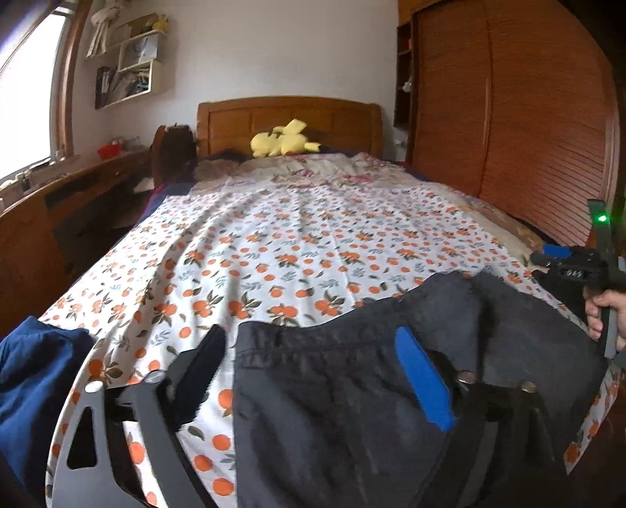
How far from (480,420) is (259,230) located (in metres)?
0.61

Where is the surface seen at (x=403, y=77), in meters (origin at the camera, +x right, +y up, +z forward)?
(0.793, 1.611, 1.509)

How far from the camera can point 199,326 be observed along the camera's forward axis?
32.1 cm

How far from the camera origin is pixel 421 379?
77 mm

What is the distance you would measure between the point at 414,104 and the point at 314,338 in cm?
178.2

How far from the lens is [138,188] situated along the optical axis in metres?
1.19

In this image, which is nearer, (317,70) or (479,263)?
(479,263)

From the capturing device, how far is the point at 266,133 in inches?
59.05

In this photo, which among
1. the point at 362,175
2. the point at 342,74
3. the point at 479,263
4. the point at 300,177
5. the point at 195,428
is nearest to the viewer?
the point at 195,428

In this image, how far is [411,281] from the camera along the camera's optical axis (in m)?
0.44

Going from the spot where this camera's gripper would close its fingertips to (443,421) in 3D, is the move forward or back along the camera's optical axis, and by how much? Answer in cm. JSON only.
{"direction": "back", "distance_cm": 7.7}

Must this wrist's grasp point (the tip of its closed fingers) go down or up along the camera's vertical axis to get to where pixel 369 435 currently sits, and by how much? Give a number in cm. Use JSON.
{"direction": "down", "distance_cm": 11.5}

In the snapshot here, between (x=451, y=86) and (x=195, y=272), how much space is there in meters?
1.61

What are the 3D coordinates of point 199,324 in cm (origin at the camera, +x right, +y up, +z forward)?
(-16.7, -9.1, 32.4)

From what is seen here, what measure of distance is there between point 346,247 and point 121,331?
0.48m

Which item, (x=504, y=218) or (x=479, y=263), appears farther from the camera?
(x=504, y=218)

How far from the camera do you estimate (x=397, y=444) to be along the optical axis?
153mm

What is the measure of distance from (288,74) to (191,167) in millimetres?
1074

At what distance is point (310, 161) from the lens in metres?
1.43

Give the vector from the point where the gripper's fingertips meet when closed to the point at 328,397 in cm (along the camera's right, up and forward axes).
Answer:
(1.7, -9.5, 7.6)

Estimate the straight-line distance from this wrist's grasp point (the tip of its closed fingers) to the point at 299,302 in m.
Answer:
0.26

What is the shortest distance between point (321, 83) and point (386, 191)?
128.3cm

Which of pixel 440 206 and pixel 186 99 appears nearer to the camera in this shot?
pixel 440 206

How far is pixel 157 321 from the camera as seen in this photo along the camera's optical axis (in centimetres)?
31.9

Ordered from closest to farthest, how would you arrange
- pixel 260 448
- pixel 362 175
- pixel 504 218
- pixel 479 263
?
pixel 260 448, pixel 479 263, pixel 504 218, pixel 362 175

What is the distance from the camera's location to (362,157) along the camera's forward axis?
1580 mm

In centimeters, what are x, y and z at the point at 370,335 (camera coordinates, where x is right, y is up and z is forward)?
(7.2, -8.9, 28.0)
